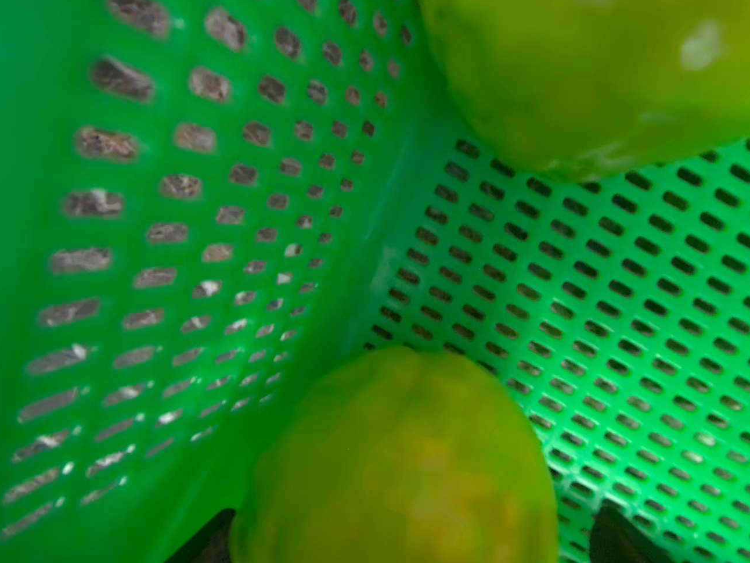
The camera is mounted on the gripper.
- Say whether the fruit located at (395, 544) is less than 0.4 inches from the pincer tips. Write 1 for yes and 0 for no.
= 0
